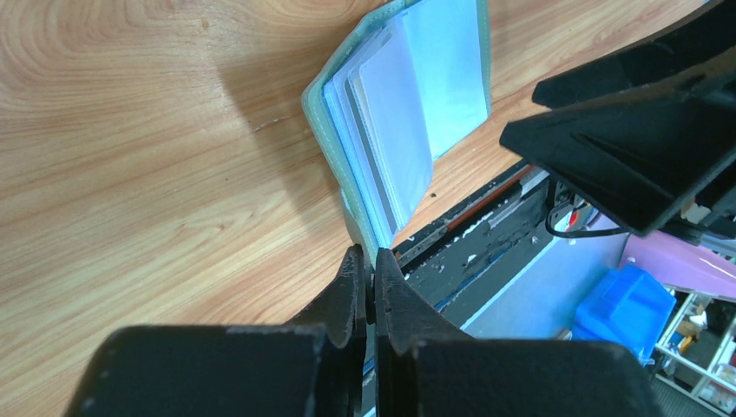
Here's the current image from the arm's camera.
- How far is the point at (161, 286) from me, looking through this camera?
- 16.9 cm
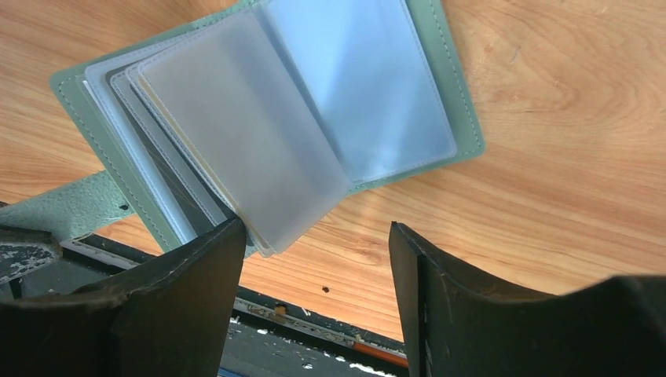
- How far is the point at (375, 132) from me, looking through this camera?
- 15.6 cm
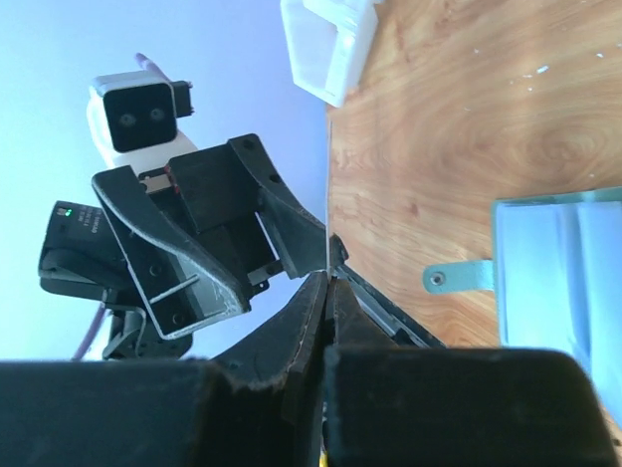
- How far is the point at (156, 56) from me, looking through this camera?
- 71.0 cm
